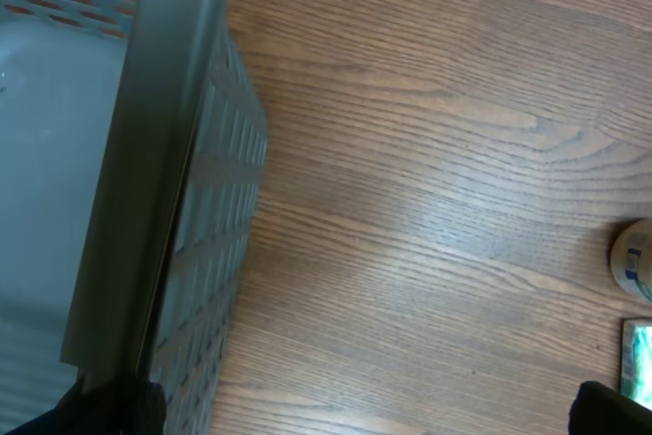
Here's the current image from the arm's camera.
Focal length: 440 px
Prompt: How far ahead of the fingertips, in the direction they point, is the grey plastic basket near 97,130, in centimeters? Round it. Tell me briefly.
Response: 28 cm from the fingertips.

Prompt: Is the target, the grey plastic basket near 97,130, left or right of where the fingers are? Tell me briefly.
Response: My answer: left.

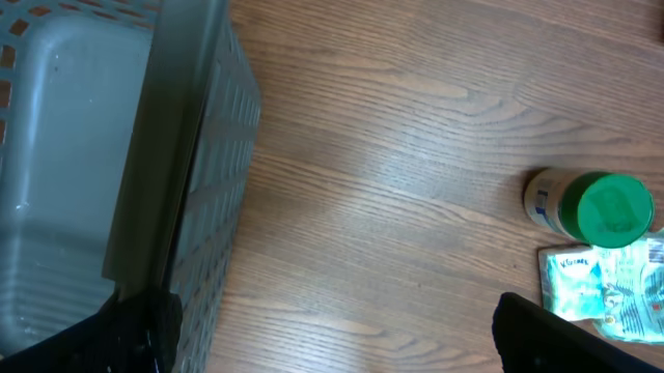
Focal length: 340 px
Prompt: How far ahead of the fingertips, in the direction they point, is the bottle near 593,205, in centimeters? Round it. Tell me briefly.
Response: 18 cm from the fingertips.

Prompt: Is the target, the bottle near 593,205, left or right of where the fingers are? Tell me briefly.
Response: My answer: right.

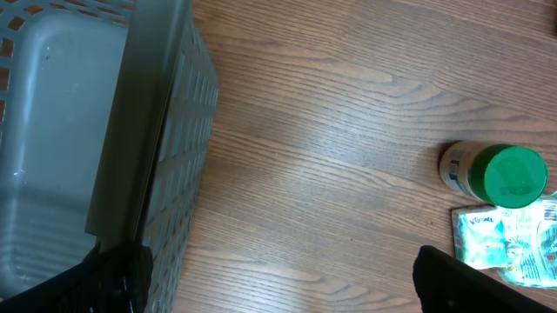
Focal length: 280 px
Prompt: How far ahead of the fingertips, in the direction they point, is the bottle near 498,172, in centimeters? Round it. Tell me briefly.
Response: 18 cm from the fingertips.

Prompt: Is the target, the bottle near 498,172, left or right of where the fingers are? Tell me briefly.
Response: My answer: right.

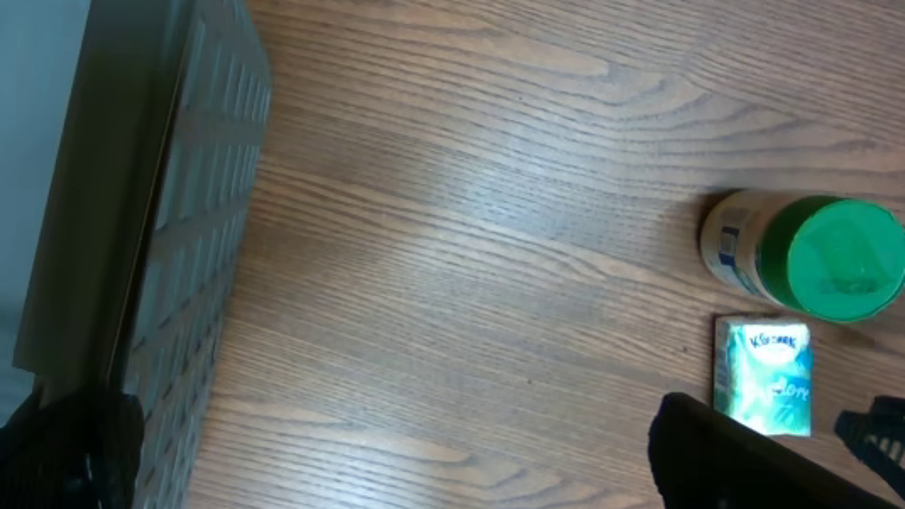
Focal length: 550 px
Prompt: How far ahead of the fingertips, in the direction they point, is the bottle near 811,251, in centimeters? Round it. Tell me briefly.
Response: 18 cm from the fingertips.

Prompt: Is the target, the grey plastic basket near 58,78, left or right of where the fingers are? Tell me briefly.
Response: My answer: left.

